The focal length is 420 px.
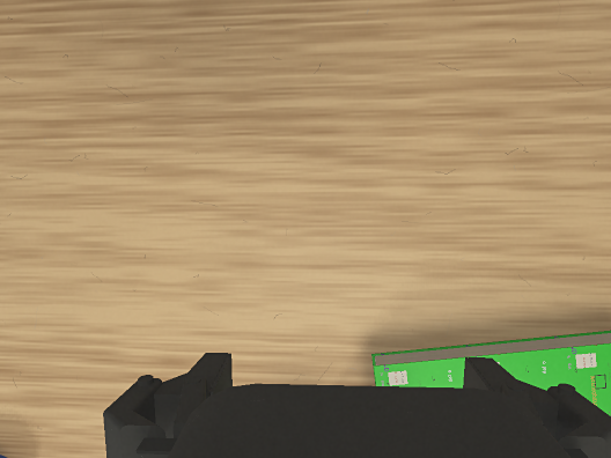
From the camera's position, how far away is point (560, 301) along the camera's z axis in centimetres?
29.2

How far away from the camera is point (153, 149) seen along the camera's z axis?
0.308 meters

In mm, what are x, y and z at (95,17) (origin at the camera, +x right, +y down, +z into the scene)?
(-150, -151, 304)

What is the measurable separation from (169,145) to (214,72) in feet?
0.200

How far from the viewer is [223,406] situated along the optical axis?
8.7 cm

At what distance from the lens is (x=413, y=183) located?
0.965 feet

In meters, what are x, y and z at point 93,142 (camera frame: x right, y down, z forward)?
(-0.156, -0.063, 0.311)

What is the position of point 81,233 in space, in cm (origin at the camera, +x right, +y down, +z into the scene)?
(-16.9, 0.3, 31.7)

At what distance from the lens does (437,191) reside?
0.293 m

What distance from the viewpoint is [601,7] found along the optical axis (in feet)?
0.904

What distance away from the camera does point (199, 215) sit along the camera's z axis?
308mm

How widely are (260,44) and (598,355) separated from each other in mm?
307

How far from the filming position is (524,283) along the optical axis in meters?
0.293

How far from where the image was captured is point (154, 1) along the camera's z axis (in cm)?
29.9

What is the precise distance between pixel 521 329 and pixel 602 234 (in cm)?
8.4

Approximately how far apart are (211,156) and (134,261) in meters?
0.098
